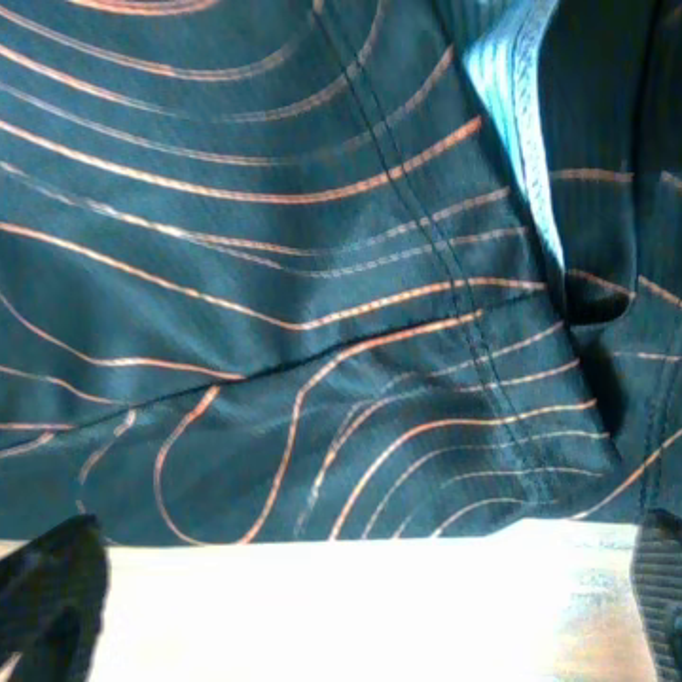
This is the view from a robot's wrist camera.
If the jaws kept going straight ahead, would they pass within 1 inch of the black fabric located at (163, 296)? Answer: no
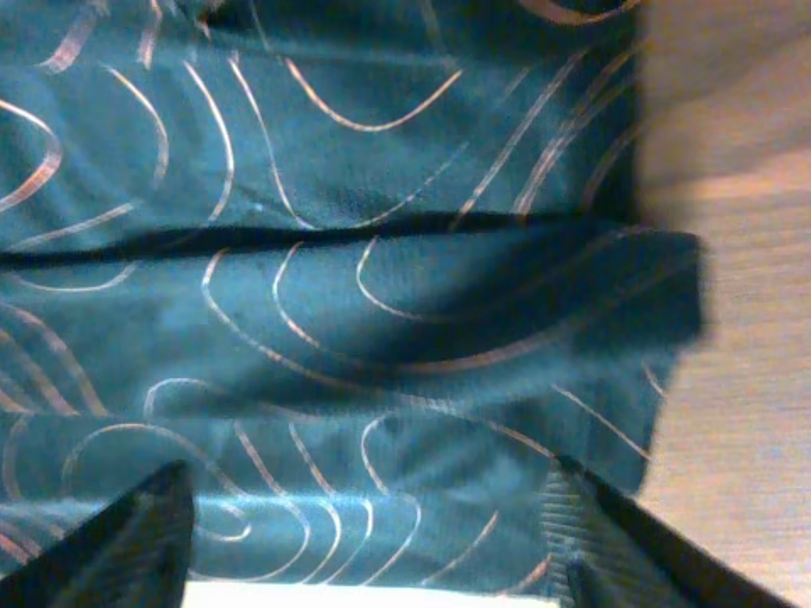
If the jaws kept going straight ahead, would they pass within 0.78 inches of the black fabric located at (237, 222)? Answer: no
